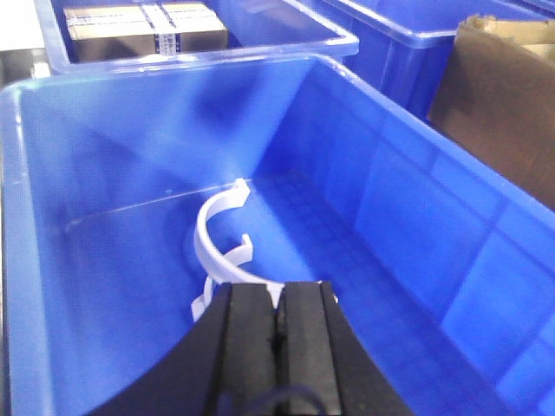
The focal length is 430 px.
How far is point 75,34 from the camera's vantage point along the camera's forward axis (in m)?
0.644

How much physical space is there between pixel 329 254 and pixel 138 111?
0.799ft

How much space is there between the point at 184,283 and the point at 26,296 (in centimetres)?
20.3

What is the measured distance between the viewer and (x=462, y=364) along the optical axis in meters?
0.367

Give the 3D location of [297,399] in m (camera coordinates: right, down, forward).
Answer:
(0.005, 0.037, 0.076)

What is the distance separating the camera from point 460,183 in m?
0.339

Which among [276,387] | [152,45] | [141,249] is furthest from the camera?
[152,45]

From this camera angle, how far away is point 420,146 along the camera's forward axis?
0.367 m

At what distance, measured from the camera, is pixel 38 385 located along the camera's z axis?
17.4 centimetres

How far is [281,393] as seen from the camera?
0.258 ft

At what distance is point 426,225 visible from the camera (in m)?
0.383

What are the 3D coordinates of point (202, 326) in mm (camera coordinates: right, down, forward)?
(-14, 30, 93)

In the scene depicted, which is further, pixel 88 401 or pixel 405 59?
pixel 405 59

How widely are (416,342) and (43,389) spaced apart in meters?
0.307

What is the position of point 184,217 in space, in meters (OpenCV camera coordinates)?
(-0.092, 0.030, 0.474)

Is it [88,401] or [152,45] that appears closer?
[88,401]

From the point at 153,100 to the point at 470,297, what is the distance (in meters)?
0.336

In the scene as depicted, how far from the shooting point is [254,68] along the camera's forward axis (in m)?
0.453

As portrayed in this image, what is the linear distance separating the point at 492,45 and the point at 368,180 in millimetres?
260

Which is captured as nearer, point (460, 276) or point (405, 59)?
point (460, 276)

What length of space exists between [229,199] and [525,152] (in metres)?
0.353

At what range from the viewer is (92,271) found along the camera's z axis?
41.3cm

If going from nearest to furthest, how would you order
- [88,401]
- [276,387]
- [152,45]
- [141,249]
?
[276,387] → [88,401] → [141,249] → [152,45]
